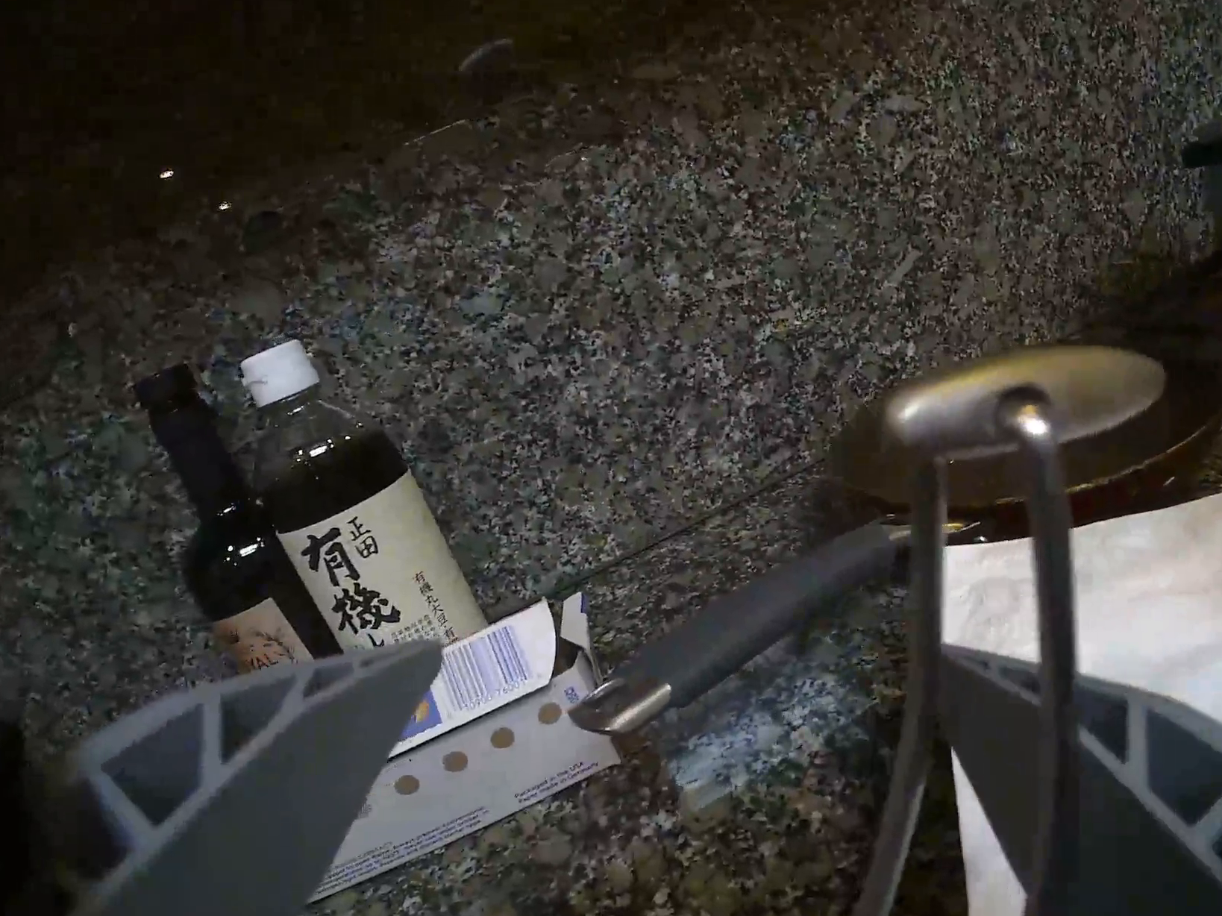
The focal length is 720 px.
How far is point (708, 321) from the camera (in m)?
0.473
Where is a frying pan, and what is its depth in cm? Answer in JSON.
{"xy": [683, 670], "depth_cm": 22.5}
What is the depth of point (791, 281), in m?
0.487
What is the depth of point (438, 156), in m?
0.402
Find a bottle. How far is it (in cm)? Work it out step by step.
Location: (332, 480)
Opposite edges: (279, 537), (408, 471)
Size in the image = √((408 - 279)² + (537 - 471)²) = 145 px
Physical size ≈ 6.4 cm
Depth = focal length · physical size / size in the image = 720 · 6.4 / 145 = 31.8 cm
